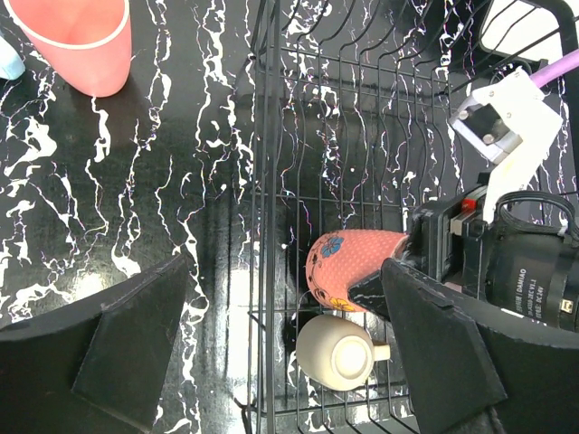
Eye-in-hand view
estimated depth of point (x=420, y=313): 11 centimetres.
point (x=327, y=231) z distance from camera: 40 centimetres.
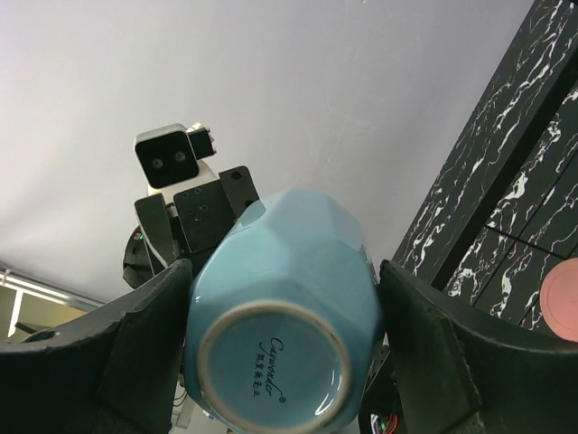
estimated depth of point (x=281, y=18): 66 centimetres.
point (x=442, y=415) z distance from camera: 8 centimetres.
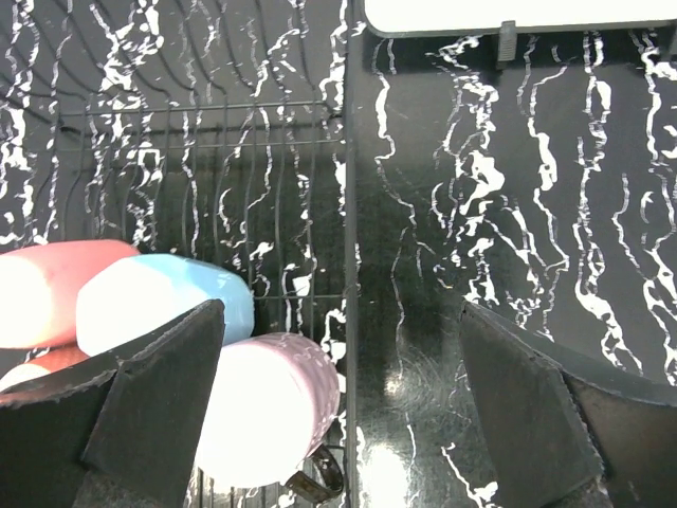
estimated depth of point (x=548, y=82): 37 centimetres.
point (x=357, y=257) z distance from camera: 36 centimetres.
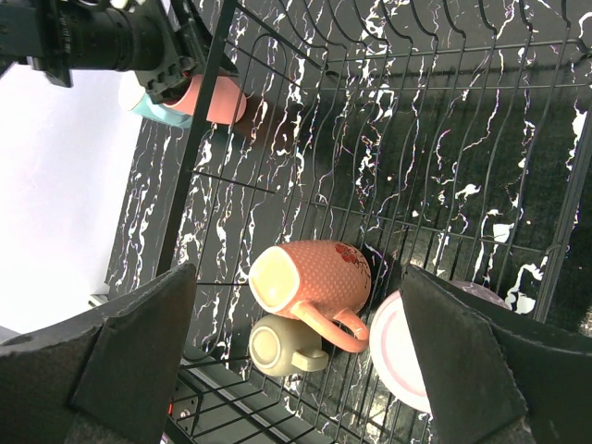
estimated depth of point (x=104, y=141): 71 centimetres.
point (x=375, y=82) z distance from camera: 41 centimetres.
